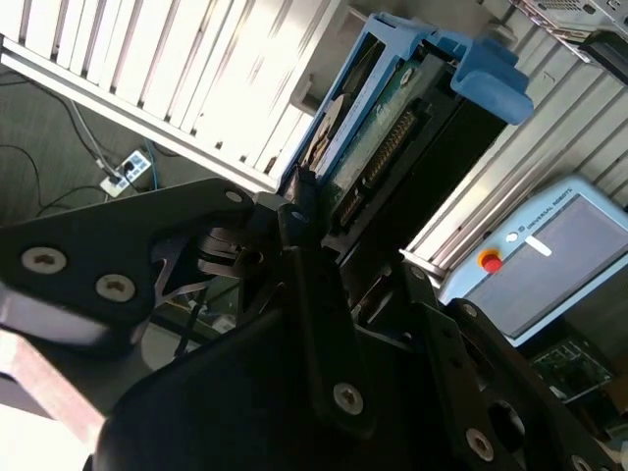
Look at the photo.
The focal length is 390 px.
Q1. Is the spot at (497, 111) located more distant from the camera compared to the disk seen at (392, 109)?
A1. no

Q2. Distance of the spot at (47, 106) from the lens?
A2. roughly 1384 millimetres

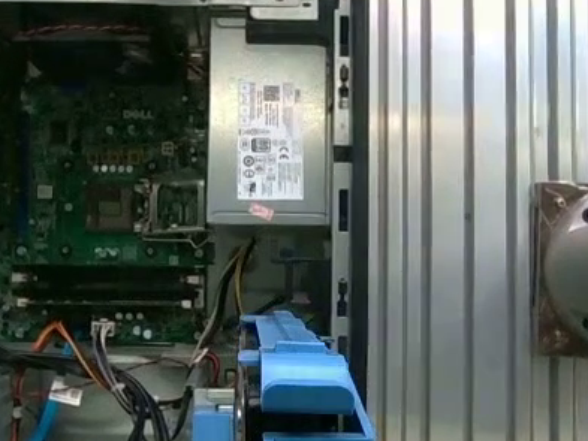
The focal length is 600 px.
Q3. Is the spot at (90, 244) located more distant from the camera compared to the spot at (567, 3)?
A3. no

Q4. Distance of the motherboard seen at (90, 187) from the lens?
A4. roughly 513 millimetres

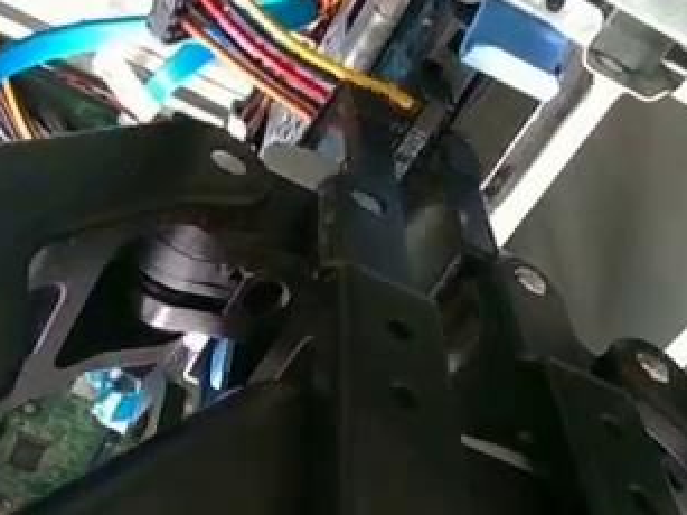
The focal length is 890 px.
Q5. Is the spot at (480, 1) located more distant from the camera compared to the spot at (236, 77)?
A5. no

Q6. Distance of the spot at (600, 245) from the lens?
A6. roughly 252 millimetres

